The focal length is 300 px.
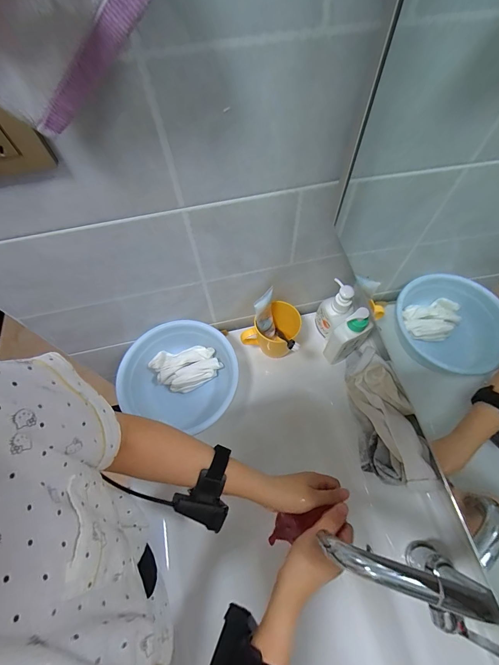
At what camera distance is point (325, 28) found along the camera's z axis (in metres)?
0.235

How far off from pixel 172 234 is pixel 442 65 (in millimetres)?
334

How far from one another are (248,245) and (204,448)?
0.969 feet

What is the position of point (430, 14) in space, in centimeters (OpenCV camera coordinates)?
(15.2, -26.7, 24.2)

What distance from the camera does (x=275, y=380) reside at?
61.8cm

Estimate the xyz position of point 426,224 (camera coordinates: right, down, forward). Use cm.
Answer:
(28.2, -17.4, 47.0)

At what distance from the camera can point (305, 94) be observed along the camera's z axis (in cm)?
28.0

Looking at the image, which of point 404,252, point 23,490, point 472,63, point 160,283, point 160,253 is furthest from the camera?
point 404,252

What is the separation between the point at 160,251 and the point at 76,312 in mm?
189

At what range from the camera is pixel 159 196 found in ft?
1.133

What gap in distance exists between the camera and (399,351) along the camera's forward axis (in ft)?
2.021

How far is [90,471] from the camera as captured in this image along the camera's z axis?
30.6cm

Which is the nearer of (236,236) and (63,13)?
(63,13)

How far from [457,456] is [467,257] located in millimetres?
380

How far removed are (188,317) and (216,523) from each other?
1.127 feet

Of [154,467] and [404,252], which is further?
[404,252]

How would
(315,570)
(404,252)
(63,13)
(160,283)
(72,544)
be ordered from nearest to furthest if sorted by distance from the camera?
(63,13)
(72,544)
(315,570)
(160,283)
(404,252)

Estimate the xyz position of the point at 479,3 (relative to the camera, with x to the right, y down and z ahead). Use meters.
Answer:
(0.192, -0.275, 0.239)

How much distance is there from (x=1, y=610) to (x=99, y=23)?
0.364m

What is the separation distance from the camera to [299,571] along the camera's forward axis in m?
0.355

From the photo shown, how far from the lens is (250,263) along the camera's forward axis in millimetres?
486

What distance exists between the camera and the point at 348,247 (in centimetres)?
49.4

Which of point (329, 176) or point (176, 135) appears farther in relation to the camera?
point (329, 176)
